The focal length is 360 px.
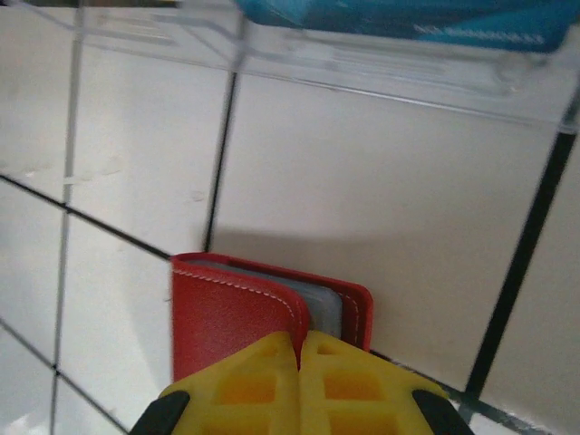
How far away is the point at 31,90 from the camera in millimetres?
194

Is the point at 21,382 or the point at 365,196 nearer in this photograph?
the point at 365,196

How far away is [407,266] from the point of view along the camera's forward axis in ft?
0.334

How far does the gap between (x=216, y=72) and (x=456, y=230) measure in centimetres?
9.7

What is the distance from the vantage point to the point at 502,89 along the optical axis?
85 mm

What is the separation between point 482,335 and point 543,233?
0.100 ft

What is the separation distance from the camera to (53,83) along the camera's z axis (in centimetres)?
18.2

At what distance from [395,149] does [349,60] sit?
2.9cm

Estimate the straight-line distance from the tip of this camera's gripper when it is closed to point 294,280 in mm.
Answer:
26

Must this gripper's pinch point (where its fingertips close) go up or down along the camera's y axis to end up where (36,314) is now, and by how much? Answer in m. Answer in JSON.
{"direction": "down", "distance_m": 0.022}

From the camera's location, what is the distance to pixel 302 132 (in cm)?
11.4

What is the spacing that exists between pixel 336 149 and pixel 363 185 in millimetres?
14

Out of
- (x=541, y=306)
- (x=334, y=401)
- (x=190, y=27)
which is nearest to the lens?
(x=334, y=401)

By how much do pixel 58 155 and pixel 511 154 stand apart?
203 mm

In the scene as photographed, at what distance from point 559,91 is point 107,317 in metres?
0.197

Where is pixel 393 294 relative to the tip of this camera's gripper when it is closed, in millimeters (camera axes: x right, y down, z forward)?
(28, -13, 11)

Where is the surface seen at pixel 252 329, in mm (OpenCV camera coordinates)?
(-11, 32, 107)

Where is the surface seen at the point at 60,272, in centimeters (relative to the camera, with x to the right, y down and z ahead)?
(-12.8, 2.8, 19.7)

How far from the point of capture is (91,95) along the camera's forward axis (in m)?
0.167

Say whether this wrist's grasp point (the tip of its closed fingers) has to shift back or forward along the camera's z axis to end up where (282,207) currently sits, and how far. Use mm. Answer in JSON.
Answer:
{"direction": "forward", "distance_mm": 28}

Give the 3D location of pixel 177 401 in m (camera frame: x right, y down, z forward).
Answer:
(-0.019, 0.031, 0.061)

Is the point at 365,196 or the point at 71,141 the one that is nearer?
the point at 365,196

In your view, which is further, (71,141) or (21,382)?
(21,382)

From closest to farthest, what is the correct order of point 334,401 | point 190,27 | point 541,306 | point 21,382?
1. point 334,401
2. point 541,306
3. point 190,27
4. point 21,382

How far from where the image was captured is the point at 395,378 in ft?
0.219

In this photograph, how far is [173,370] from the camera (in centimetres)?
13.3

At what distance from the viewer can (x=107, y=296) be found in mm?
177
